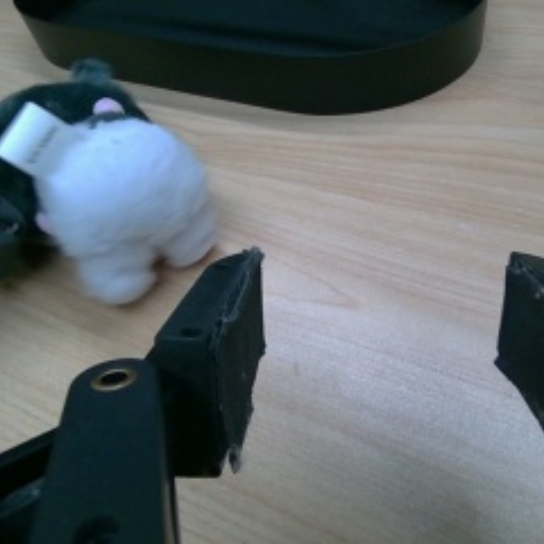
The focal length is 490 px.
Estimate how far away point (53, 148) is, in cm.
14.3
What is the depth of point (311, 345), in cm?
15.6
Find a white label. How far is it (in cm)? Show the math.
Location: (37, 139)
Edges: (18, 169), (53, 117)
Size in pixels = √((53 - 18)² + (169 - 117)²) = 63 px
True size ≈ 1.8 cm
Depth = focal length × true size / size in pixels = 490 × 1.8 / 63 = 14.0 cm
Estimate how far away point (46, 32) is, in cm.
27.7
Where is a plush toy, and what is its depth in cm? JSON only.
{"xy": [114, 198], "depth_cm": 14.6}
